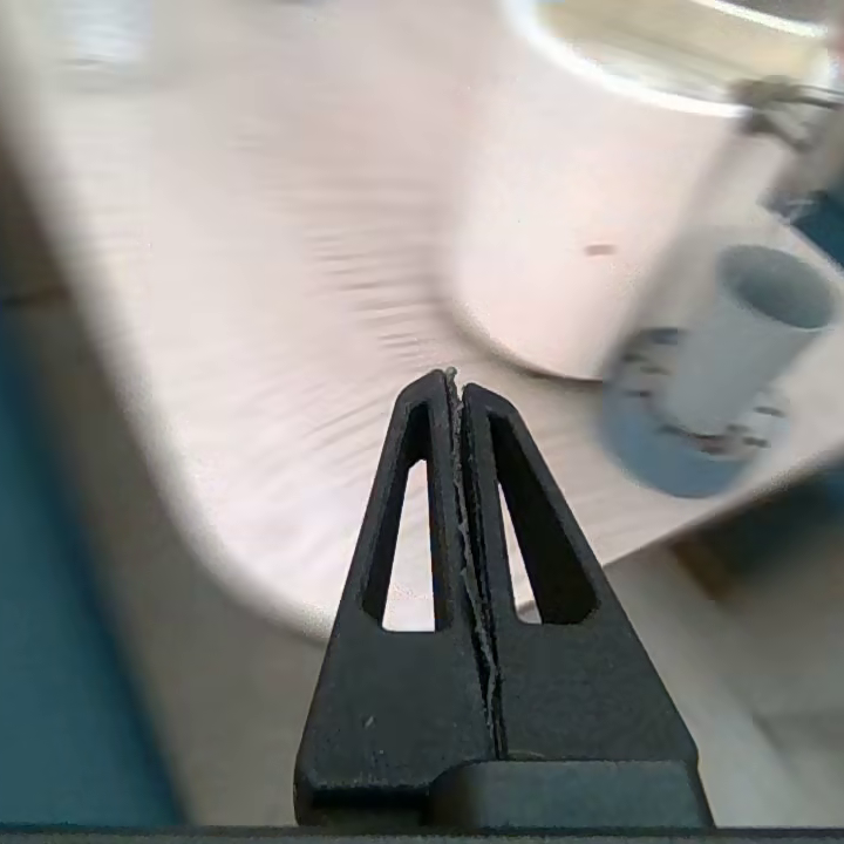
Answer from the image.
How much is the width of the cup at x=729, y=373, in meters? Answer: about 0.070 m
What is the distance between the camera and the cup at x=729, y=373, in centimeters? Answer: about 49.7 cm
